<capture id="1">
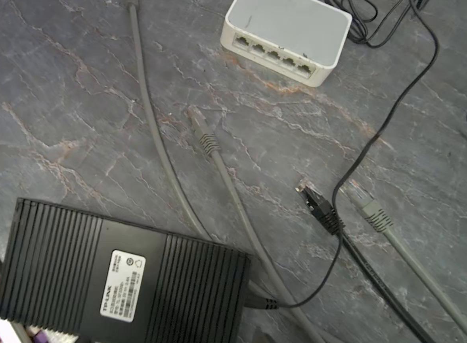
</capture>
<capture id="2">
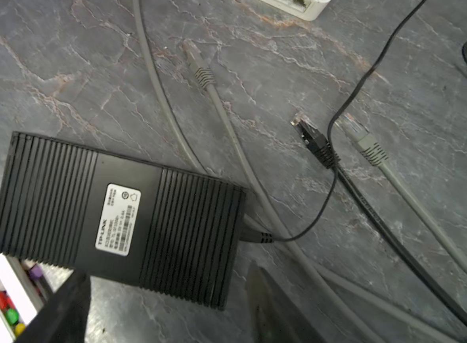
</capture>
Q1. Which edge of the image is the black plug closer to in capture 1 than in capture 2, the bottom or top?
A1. Bottom

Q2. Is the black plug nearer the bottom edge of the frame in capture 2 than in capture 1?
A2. No

